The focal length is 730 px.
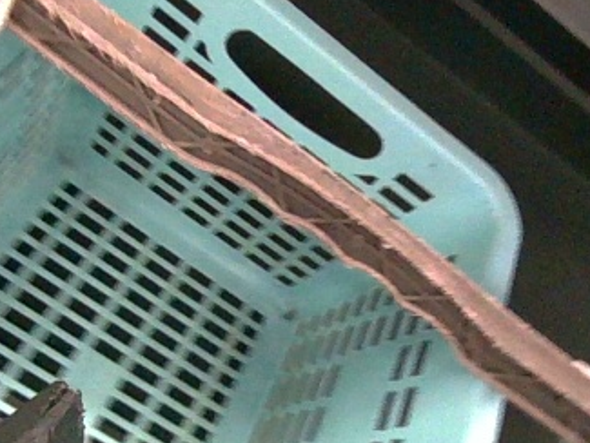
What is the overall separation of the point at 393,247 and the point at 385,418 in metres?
0.21

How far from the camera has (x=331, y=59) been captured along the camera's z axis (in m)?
0.37

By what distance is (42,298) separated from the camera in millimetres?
439

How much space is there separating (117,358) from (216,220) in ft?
0.36

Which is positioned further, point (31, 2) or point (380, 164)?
point (380, 164)

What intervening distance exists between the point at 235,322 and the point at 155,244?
0.08m

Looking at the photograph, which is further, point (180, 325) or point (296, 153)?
point (180, 325)

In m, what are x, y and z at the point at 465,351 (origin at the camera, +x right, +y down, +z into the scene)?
(0.046, 0.035, 0.194)

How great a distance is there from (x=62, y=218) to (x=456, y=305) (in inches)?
13.48

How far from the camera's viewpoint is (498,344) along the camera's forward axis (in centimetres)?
18.7

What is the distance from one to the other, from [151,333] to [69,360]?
6.0 centimetres

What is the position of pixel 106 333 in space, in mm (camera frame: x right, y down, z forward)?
(-119, 71, 457)

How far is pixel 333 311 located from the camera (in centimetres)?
49.2

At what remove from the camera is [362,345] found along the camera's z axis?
43.8 cm

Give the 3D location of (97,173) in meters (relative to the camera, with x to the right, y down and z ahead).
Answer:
(-0.132, -0.032, 0.488)

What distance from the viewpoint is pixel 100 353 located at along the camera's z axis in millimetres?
454

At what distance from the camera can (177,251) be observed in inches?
20.00

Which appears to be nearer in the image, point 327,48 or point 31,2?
point 31,2

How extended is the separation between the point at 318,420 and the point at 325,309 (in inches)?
4.00

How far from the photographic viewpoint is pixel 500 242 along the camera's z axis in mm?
398

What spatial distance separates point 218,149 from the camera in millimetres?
170
